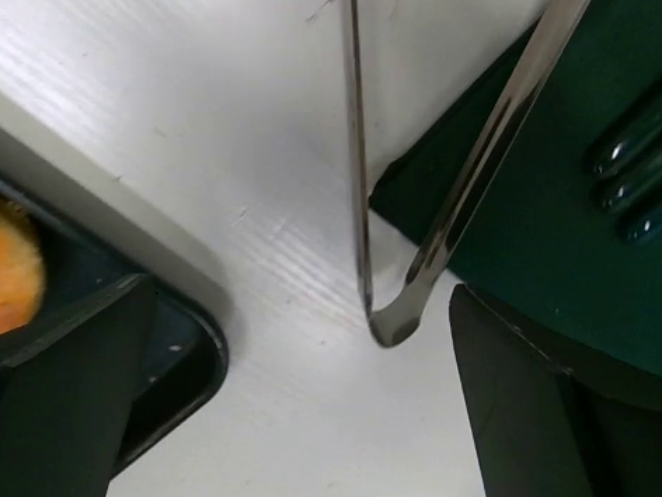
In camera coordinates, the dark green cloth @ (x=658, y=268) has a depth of 24 cm.
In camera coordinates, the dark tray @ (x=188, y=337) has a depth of 26 cm.
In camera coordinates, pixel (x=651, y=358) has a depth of 27 cm.
